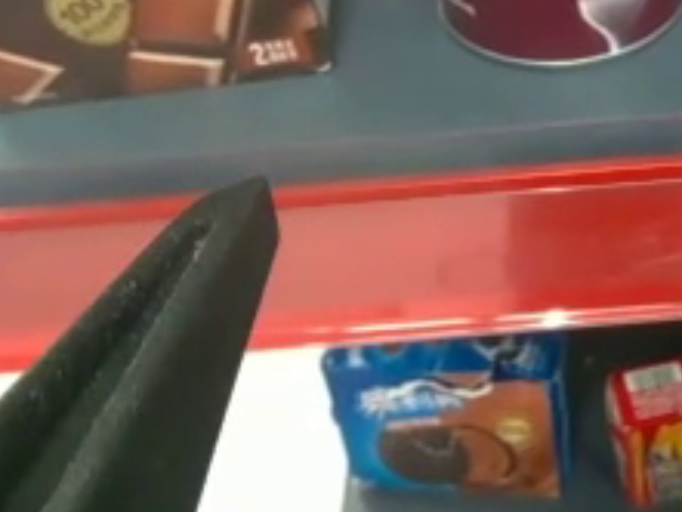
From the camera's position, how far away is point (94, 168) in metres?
0.261

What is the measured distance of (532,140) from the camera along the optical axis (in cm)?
23.5

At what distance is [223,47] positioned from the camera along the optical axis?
0.262 m

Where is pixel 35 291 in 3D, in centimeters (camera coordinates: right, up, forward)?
(-7.0, -0.9, 26.5)

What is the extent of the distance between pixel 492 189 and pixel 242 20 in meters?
0.074

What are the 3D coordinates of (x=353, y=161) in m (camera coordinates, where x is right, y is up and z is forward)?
(0.004, 0.022, 0.247)

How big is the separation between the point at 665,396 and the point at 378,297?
1.178ft

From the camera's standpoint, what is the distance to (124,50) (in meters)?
0.265

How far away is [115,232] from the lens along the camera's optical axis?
256 millimetres

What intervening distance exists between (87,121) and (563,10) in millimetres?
120

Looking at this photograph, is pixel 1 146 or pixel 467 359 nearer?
pixel 1 146

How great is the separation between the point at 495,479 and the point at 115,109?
0.419m

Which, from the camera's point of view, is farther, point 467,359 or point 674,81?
point 467,359

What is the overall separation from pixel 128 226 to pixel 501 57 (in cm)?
9.8

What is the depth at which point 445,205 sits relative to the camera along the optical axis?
0.236 metres

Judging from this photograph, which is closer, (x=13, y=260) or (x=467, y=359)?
(x=13, y=260)

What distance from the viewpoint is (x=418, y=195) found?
23.7cm

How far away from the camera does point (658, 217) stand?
0.227m

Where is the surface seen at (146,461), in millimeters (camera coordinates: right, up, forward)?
(-17, -19, 99)

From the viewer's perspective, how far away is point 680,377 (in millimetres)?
559
